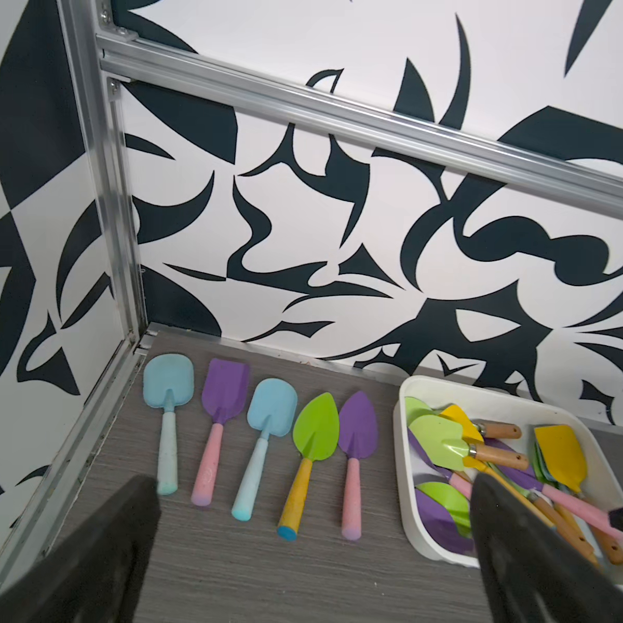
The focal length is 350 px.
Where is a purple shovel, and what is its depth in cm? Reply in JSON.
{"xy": [228, 379], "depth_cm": 55.8}
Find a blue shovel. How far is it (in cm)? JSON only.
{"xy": [168, 373], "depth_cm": 53.5}
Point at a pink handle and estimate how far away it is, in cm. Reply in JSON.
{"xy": [210, 457], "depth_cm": 47.4}
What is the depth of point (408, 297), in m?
0.583
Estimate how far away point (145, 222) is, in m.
0.523
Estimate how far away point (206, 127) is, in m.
0.431
